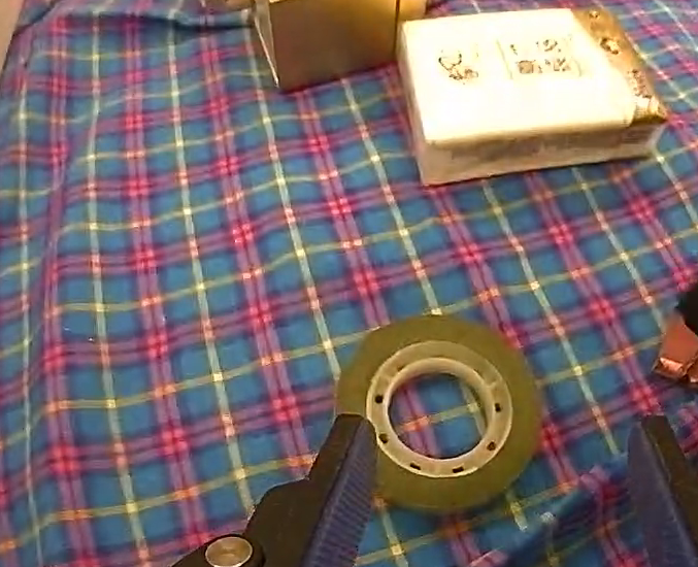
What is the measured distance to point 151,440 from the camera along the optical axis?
15.2cm

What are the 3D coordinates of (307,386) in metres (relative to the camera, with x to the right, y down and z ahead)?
(-0.011, 0.025, 0.158)

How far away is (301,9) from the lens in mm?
179

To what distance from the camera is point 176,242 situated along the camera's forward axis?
181 millimetres

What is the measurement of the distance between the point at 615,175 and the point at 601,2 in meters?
0.102

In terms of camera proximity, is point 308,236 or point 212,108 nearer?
point 308,236

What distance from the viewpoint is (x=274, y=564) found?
3.11 inches

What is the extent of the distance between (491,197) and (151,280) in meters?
0.101

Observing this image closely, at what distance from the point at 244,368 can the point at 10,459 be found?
7.1cm

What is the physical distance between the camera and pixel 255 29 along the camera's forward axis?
0.227 meters

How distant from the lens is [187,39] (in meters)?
0.226

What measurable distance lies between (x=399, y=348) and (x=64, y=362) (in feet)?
0.290

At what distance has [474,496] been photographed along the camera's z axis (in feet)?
0.446

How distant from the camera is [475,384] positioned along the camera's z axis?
0.152 metres

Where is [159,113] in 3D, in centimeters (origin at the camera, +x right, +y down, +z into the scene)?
(-6.7, -5.6, 20.6)

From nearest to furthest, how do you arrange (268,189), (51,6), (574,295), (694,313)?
(694,313) < (574,295) < (268,189) < (51,6)

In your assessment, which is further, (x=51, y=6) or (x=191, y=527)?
(x=51, y=6)

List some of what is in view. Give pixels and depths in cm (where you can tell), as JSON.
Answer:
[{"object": "clip", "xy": [697, 360]}, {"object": "plaid cloth", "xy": [175, 223], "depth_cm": 18.4}, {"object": "white packet", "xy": [527, 89], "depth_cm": 17.0}]
